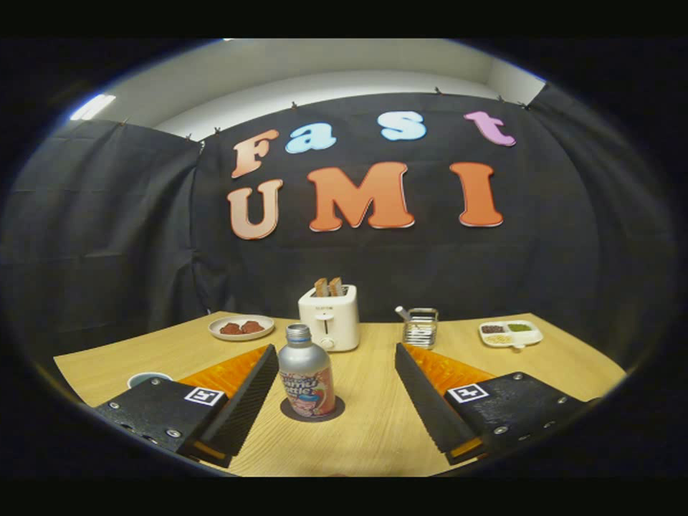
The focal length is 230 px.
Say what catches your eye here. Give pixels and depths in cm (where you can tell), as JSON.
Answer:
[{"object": "wooden table", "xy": [365, 431], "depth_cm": 22.5}, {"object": "dark cup", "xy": [140, 378]}, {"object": "silver bottle", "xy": [306, 372], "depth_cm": 24.0}, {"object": "metal holder", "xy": [420, 327], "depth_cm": 49.9}, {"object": "white divided dish", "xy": [510, 333], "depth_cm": 43.9}, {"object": "white toaster", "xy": [330, 317], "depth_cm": 48.9}]

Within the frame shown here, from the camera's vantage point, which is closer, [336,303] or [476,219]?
[336,303]

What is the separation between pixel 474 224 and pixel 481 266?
0.551 ft

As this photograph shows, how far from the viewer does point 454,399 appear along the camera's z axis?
0.218 feet

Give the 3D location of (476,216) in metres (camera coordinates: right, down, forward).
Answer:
(0.461, -0.167, 0.693)

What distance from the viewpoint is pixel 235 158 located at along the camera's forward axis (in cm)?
94.0

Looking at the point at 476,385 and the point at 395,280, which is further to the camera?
the point at 395,280

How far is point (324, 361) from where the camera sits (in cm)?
25.6

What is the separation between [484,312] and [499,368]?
0.437 metres

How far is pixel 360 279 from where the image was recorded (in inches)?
32.30

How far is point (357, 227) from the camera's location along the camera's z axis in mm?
808

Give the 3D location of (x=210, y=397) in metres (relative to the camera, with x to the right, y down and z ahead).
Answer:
(-0.052, 0.063, 0.063)

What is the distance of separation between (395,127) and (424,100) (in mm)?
231

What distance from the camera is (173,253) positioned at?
0.909m

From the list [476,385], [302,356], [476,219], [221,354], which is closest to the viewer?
[476,385]

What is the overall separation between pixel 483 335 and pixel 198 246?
125.3 centimetres

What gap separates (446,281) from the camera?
29.07 inches

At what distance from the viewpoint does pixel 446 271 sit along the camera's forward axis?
0.736 m
